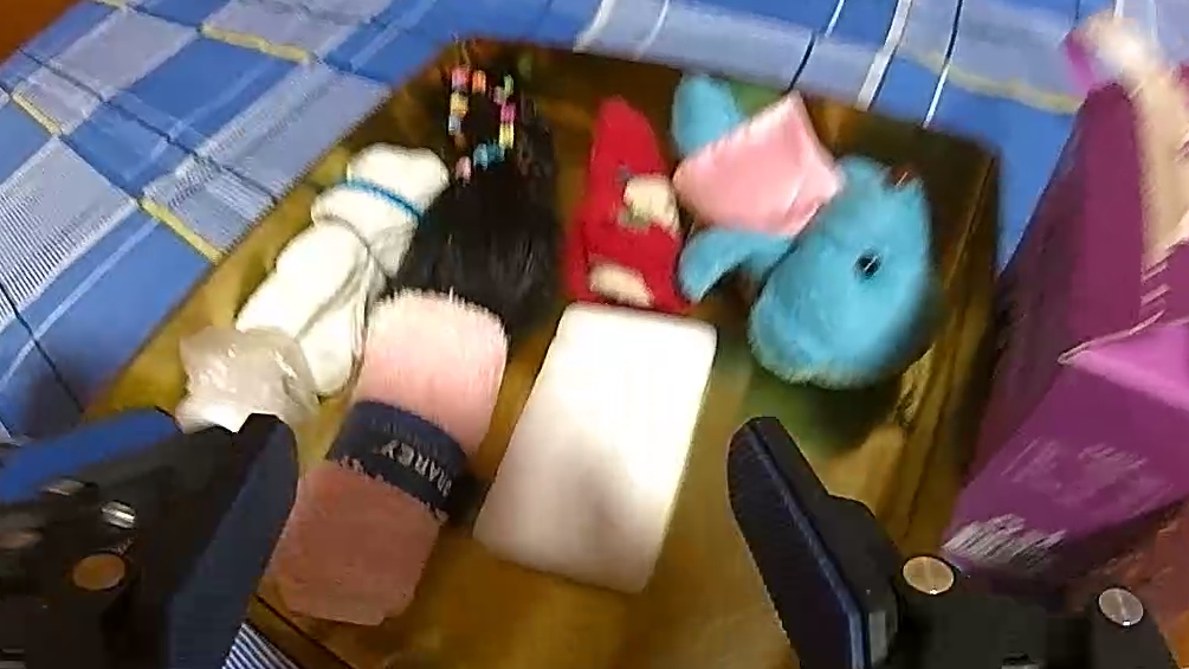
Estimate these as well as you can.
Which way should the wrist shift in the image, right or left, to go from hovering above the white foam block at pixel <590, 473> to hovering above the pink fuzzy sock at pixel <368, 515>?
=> Left
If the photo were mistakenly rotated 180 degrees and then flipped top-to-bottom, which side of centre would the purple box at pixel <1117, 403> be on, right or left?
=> Left
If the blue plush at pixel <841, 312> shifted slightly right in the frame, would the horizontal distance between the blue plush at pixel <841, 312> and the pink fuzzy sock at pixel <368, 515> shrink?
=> No
